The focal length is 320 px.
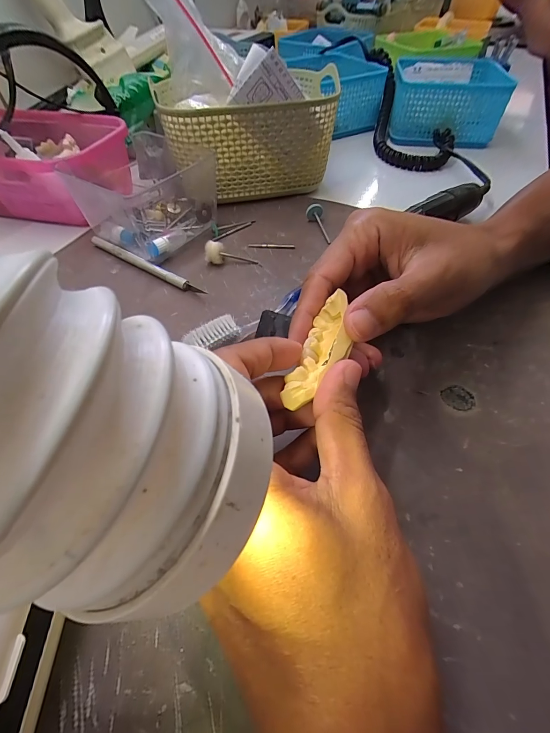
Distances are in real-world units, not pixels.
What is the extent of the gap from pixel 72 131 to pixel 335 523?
1.504ft

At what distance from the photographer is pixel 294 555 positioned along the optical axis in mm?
85

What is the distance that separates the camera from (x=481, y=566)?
143 mm

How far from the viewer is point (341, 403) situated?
4.98 inches

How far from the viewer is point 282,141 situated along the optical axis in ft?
0.977

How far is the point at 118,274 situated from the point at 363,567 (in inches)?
10.83

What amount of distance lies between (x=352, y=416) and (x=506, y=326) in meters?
0.171

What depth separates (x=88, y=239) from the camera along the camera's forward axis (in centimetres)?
29.9

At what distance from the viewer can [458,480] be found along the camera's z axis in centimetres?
16.6

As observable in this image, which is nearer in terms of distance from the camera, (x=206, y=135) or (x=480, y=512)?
(x=480, y=512)

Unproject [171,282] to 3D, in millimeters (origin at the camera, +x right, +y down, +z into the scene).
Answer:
(-83, -68, 261)

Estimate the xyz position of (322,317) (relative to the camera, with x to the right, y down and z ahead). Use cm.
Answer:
(2.4, -2.5, 16.5)

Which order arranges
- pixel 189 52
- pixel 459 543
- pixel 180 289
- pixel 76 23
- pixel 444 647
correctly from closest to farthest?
pixel 444 647
pixel 459 543
pixel 180 289
pixel 189 52
pixel 76 23

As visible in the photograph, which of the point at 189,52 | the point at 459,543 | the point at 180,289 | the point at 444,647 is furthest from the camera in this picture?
the point at 189,52

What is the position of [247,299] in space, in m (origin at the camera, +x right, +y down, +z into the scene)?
(-0.021, -0.052, 0.251)

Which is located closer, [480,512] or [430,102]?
[480,512]

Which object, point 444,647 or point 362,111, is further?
point 362,111

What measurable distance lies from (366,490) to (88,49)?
0.559 metres

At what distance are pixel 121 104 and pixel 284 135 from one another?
0.222 metres

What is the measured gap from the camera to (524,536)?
0.490 ft

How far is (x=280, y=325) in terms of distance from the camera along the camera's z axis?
225 millimetres

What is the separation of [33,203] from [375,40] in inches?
24.40

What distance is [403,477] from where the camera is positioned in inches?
6.54
